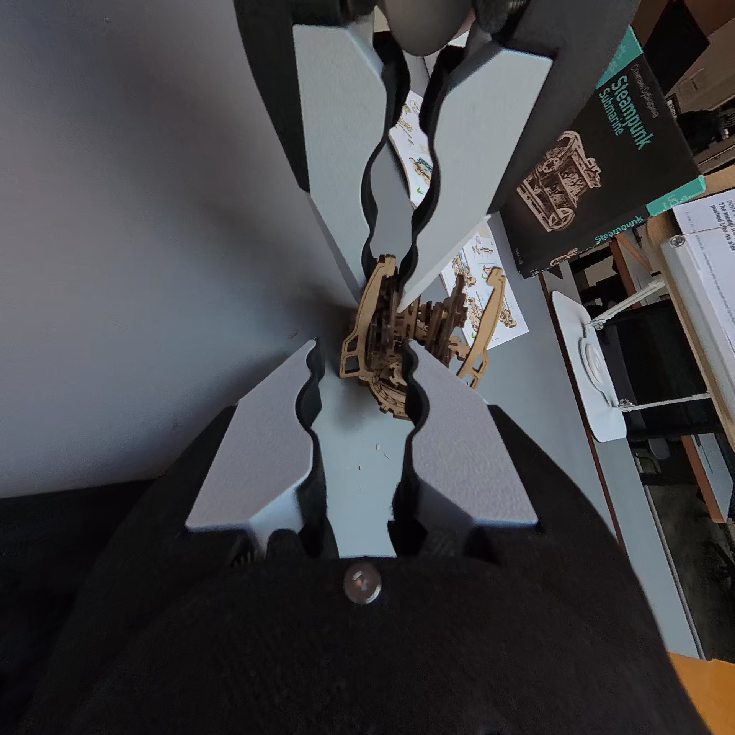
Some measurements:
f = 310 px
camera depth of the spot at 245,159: 0.181 metres
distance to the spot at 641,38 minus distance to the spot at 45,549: 3.738 metres
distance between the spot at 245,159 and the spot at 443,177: 0.140 metres
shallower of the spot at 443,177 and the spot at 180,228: the spot at 443,177
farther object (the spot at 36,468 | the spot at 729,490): the spot at 729,490
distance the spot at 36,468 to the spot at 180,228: 0.110 metres
